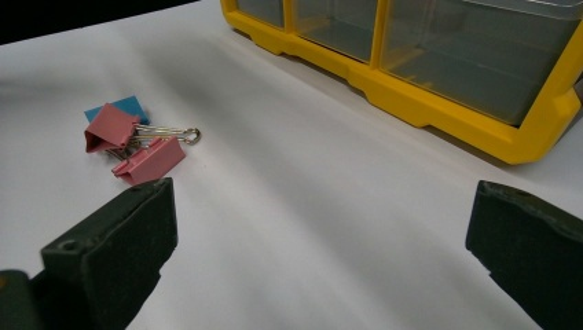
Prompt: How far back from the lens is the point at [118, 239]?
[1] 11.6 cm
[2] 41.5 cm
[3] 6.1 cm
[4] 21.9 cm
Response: [3]

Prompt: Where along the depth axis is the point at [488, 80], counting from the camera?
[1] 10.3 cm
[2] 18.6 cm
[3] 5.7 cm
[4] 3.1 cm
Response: [2]

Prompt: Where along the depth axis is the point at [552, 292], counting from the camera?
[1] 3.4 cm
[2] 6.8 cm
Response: [2]

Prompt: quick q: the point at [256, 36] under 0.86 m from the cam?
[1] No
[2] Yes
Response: [2]

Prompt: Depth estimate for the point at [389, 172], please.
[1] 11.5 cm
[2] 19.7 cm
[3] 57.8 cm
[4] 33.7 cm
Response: [2]

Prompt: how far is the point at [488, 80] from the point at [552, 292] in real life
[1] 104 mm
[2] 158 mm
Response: [2]

